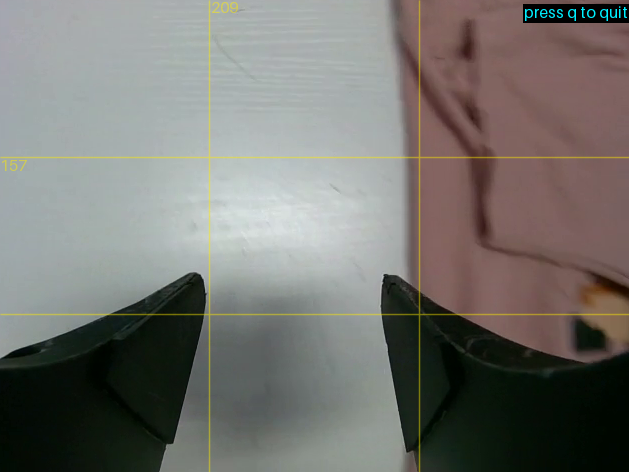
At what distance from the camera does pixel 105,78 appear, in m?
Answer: It's about 0.23 m away.
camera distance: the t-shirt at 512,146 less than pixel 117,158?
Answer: No
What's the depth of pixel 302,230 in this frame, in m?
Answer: Around 0.25 m.
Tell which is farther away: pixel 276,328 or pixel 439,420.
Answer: My answer is pixel 276,328.
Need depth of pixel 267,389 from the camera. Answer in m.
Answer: It's roughly 0.24 m from the lens.
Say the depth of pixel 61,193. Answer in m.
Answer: Maybe 0.22 m.
